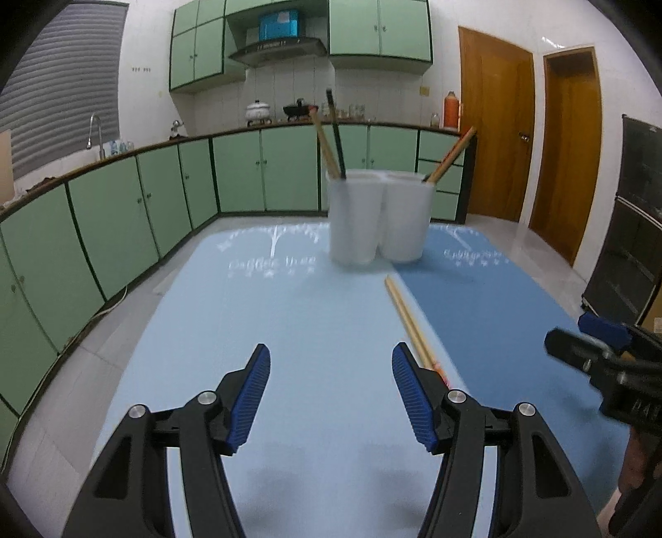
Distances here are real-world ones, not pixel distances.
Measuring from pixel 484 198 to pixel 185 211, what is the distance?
2779 mm

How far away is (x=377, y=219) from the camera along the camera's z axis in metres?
0.335

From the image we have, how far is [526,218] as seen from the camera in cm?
213.8

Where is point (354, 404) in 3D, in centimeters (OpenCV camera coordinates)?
(1.8, 9.6, 18.3)

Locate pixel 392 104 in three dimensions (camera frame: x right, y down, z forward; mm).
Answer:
(559, -1622, 1859)

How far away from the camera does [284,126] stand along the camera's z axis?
164.7 cm

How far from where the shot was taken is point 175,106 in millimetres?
1710

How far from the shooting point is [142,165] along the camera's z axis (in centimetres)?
108.1

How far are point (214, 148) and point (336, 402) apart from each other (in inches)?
88.55

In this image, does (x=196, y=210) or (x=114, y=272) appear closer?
(x=114, y=272)

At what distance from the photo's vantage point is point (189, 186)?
1.612m

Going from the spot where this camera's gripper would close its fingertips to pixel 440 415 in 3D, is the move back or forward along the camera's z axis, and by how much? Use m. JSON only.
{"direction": "back", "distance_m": 0.062}

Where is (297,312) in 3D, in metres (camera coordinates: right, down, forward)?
(-0.036, 0.034, 0.275)

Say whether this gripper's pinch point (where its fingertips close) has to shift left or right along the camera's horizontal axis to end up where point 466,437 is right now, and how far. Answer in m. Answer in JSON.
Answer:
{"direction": "right", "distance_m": 0.039}

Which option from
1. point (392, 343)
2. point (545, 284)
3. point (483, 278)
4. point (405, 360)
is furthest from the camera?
point (545, 284)

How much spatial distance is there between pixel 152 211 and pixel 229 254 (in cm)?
134.0

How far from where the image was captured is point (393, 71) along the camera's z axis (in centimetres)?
166.9

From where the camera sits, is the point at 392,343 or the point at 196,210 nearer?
the point at 392,343

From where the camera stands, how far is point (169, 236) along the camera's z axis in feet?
4.796

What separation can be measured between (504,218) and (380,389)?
291.9 centimetres

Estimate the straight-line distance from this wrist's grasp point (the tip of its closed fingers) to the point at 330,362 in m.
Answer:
0.096

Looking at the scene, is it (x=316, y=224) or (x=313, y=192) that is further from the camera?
(x=313, y=192)

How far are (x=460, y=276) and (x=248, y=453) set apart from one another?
34.2cm

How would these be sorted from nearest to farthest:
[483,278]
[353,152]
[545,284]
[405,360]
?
[405,360], [483,278], [545,284], [353,152]

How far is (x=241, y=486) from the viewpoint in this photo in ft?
0.396

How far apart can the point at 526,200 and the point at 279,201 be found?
259.7cm

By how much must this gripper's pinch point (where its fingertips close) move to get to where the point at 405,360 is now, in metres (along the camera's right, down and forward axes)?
(0.032, -0.001, -0.028)
